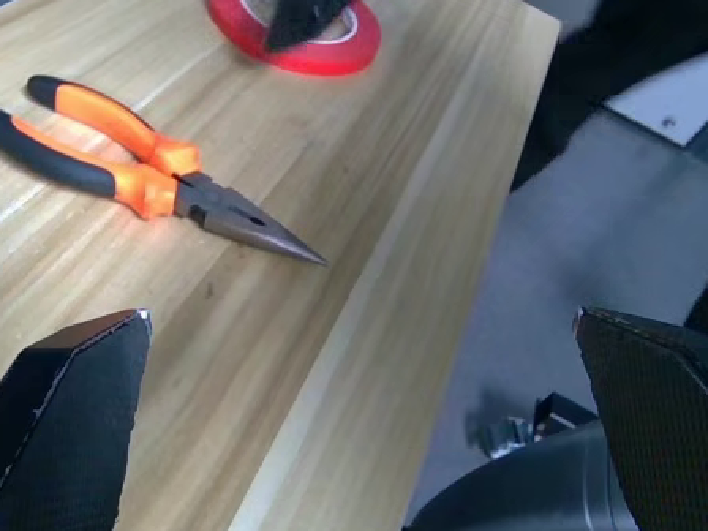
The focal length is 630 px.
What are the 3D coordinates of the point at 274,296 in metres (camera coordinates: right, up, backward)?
(-0.034, -0.013, -0.260)

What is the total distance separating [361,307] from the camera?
27.3cm

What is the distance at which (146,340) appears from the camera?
10.1 centimetres

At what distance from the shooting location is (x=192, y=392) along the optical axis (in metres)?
0.221

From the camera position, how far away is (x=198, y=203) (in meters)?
0.262

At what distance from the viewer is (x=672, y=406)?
0.080 metres

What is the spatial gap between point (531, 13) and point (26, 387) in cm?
56.2

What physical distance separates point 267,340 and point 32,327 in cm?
8.7

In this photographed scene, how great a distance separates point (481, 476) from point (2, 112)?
38.3cm

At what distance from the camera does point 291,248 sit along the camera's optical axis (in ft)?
0.883

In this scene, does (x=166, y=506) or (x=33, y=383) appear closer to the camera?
(x=33, y=383)

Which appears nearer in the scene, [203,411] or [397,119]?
[203,411]

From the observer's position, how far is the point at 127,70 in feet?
1.036

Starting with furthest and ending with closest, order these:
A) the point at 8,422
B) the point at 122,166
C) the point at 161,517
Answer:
the point at 122,166 → the point at 161,517 → the point at 8,422

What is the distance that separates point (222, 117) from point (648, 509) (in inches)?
11.02

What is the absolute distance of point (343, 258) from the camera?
28.7 centimetres

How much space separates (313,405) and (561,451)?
0.221m

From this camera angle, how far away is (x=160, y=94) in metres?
0.313

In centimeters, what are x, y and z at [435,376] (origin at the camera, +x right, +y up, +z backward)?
(3.4, -4.7, -26.5)

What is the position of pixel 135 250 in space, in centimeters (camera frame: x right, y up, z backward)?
(-8.9, 0.6, -24.9)

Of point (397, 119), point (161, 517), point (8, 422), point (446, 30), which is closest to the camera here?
point (8, 422)

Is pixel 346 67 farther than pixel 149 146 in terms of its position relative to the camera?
Yes

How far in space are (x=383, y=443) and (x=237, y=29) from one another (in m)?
0.252
